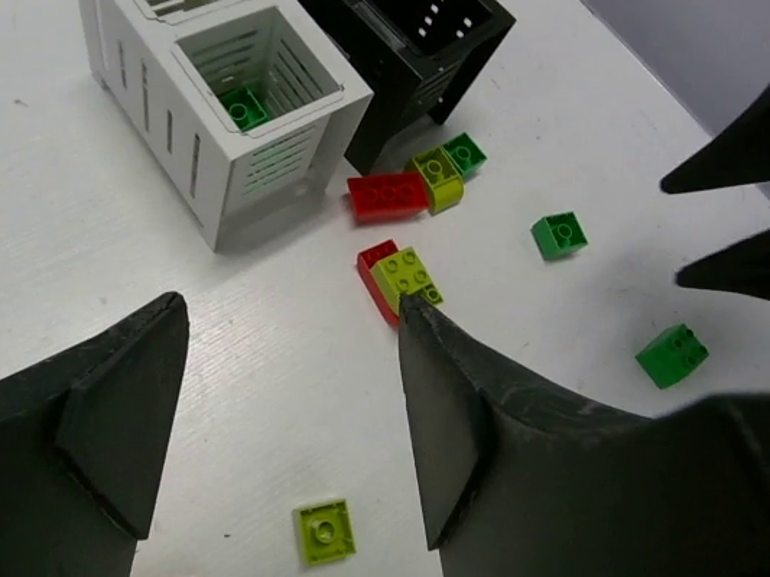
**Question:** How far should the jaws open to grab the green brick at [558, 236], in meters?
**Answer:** Probably around 0.039 meters.

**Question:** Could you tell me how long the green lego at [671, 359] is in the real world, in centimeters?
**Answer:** Around 5.0 centimeters long.

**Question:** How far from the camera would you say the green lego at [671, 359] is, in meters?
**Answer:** 0.454 meters or so.

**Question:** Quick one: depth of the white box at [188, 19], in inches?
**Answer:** It's roughly 13.6 inches from the lens.

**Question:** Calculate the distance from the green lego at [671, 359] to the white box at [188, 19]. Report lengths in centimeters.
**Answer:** About 44.6 centimeters.

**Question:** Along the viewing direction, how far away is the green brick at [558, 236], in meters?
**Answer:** Approximately 0.478 meters.

